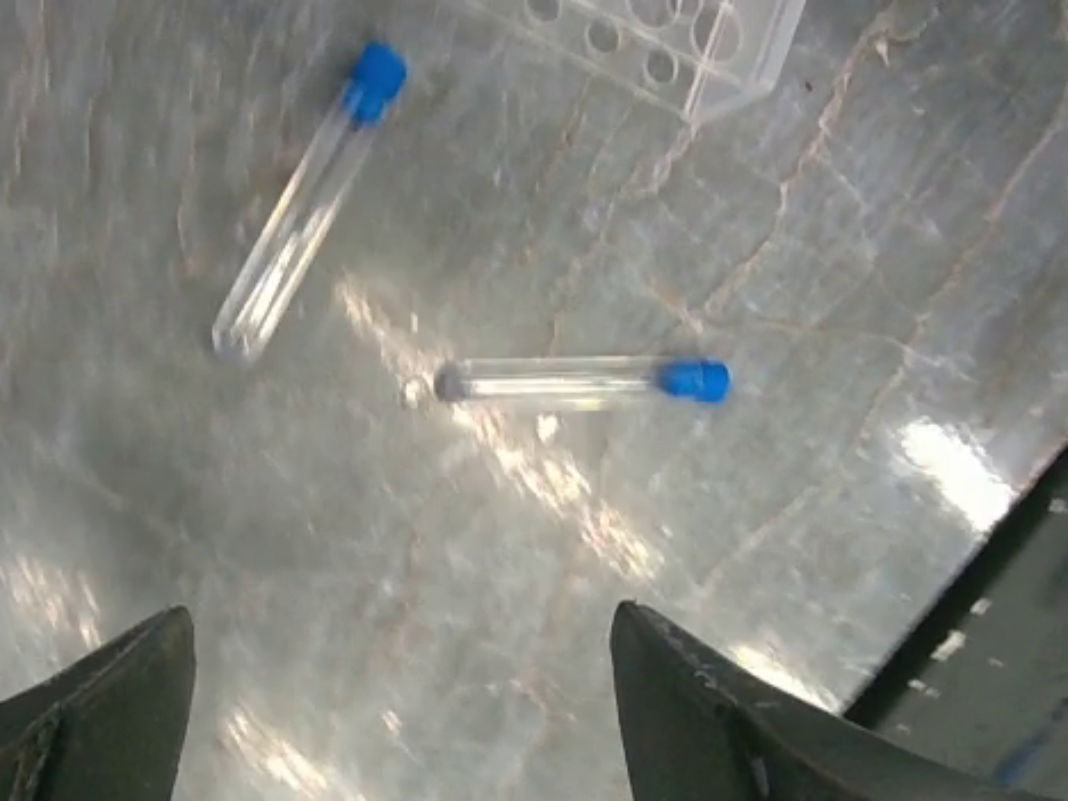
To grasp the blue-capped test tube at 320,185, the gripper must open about 0.6 inches.
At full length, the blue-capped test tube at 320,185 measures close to 3.5 inches.
